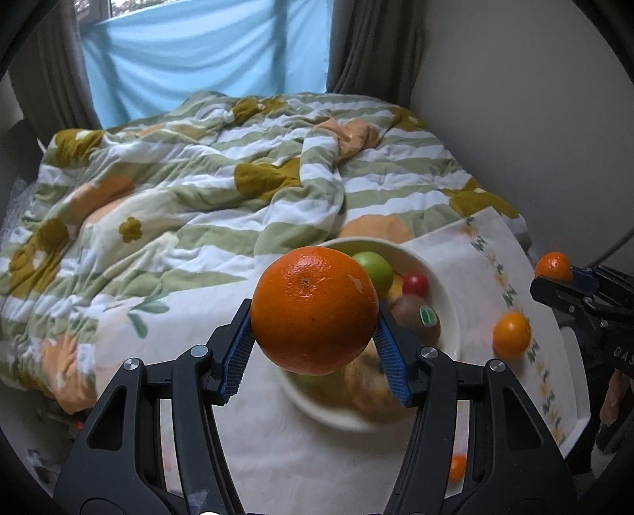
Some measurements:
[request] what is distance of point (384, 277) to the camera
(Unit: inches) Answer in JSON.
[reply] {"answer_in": 9.0}
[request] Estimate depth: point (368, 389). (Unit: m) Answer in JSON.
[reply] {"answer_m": 0.157}
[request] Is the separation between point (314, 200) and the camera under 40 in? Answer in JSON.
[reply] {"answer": true}
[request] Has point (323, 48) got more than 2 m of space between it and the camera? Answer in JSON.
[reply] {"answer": false}
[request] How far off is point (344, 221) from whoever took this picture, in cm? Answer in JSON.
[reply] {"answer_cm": 55.9}
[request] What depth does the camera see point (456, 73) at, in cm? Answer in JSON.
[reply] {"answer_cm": 73.3}
